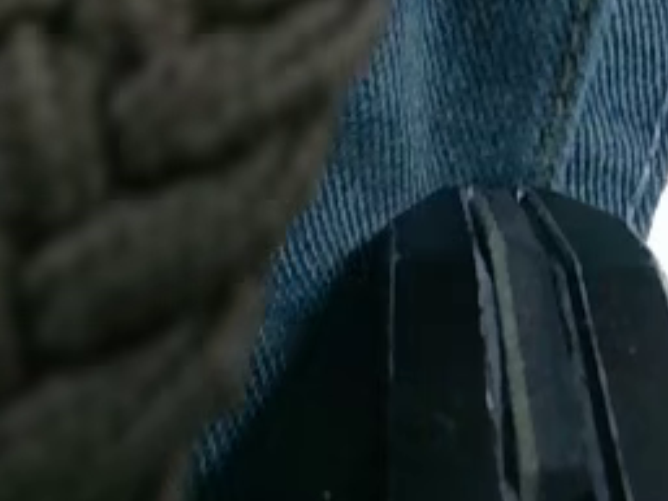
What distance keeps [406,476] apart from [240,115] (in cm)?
2.2

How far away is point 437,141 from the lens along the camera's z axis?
9.4cm

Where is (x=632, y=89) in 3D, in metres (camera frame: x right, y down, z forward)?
(0.028, -0.015, 0.094)

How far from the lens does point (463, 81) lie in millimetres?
93

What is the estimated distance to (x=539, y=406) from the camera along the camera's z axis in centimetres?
6.2

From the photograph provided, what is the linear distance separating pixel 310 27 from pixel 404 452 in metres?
0.025

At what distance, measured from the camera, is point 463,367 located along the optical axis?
2.52 inches

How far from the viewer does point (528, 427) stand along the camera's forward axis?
61mm

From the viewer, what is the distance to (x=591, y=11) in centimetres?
8.9

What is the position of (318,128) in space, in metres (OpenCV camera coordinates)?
(-0.001, -0.007, 0.060)

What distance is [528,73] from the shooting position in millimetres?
92

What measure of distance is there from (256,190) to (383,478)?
18mm

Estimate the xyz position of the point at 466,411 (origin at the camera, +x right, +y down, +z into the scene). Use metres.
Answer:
(0.008, 0.009, 0.061)

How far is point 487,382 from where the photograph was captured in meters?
0.063

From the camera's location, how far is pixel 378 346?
66 millimetres
